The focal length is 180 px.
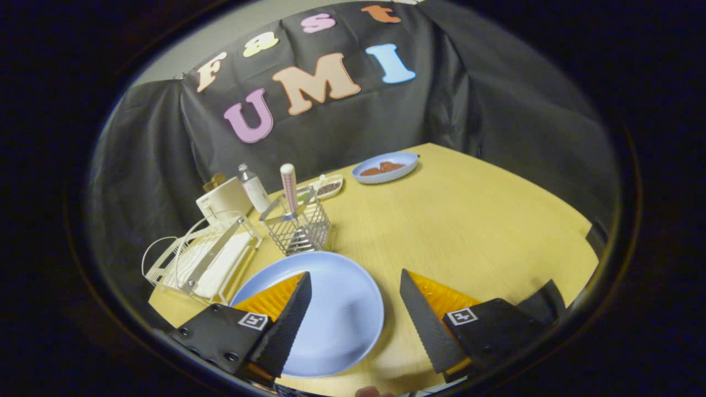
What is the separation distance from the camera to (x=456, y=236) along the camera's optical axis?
0.23m

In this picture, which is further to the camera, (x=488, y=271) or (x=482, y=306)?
(x=488, y=271)

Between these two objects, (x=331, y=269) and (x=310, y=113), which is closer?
(x=331, y=269)

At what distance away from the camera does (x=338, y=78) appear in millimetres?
645

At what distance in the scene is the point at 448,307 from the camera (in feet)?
0.27

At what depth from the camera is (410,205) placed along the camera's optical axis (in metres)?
0.34

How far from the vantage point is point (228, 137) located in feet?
2.53

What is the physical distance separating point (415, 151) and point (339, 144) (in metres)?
0.38

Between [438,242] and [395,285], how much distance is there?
9.2 cm

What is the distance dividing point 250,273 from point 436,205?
1.268 feet

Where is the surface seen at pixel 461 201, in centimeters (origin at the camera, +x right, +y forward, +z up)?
(18.9, 29.4, 0.8)

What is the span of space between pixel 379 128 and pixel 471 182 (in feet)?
1.91

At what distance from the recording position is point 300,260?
242 millimetres

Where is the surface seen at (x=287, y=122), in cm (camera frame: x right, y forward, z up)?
(-35.7, 76.5, 48.0)

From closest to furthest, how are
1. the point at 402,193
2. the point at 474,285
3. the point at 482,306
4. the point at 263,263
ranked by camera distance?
the point at 482,306
the point at 474,285
the point at 263,263
the point at 402,193

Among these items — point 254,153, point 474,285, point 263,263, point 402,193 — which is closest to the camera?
point 474,285

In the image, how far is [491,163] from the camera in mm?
722

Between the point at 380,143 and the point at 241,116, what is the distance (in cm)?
78.8

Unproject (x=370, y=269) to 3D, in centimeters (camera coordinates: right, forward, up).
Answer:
(1.6, 22.7, -9.8)

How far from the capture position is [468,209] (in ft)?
0.88

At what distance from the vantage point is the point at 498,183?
30.3 centimetres

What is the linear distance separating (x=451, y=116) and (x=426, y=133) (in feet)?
0.56

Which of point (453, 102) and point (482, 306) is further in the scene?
point (453, 102)
